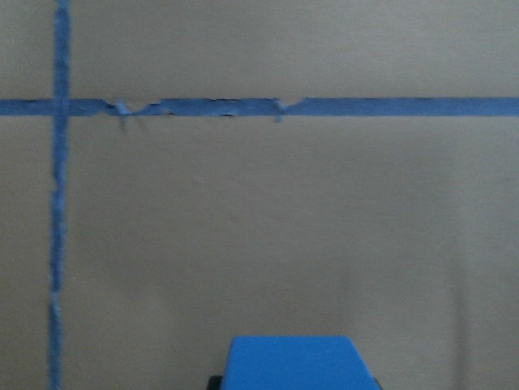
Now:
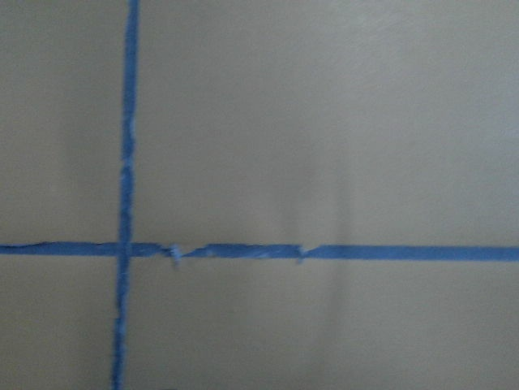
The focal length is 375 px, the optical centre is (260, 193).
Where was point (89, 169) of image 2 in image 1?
[20, 10]
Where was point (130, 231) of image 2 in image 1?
[68, 85]
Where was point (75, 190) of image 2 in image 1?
[2, 36]
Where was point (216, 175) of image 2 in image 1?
[173, 13]
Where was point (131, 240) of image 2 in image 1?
[69, 96]
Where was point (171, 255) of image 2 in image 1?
[118, 113]
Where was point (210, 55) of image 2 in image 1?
out of view
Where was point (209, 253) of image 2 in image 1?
[165, 109]
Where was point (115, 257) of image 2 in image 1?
[50, 117]
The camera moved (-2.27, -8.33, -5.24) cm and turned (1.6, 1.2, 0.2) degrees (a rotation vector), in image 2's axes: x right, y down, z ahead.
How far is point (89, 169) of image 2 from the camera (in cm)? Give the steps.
Match in image 1: (20, 10)
Lens distortion: small
Corrected for the turn = (20, 10) rotated by (-1.6, -1.2, -0.2) degrees = (11, 21)
Parallax in y = 21 - 169 = -148 px
Pixels from centre = 21 - 193 = -172 px
Depth = (focal length * move down - pixels from centre * move ahead) / parallax = (375 * (-8.33) - (-172) * (-5.24)) / (-148) = (-3123.75 - 901.28) / (-148) = -4025.03 / (-148) = 27.2 cm
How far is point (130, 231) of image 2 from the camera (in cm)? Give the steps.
Match in image 1: (68, 85)
Lens distortion: small
Corrected for the turn = (68, 85) rotated by (-1.6, -1.2, -0.2) degrees = (59, 96)
Parallax in y = 96 - 231 = -135 px
Pixels from centre = 96 - 193 = -97 px
Depth = (focal length * move down - pixels from centre * move ahead) / parallax = (375 * (-8.33) - (-97) * (-5.24)) / (-135) = (-3123.75 - 508.28) / (-135) = -3632.03 / (-135) = 26.9 cm
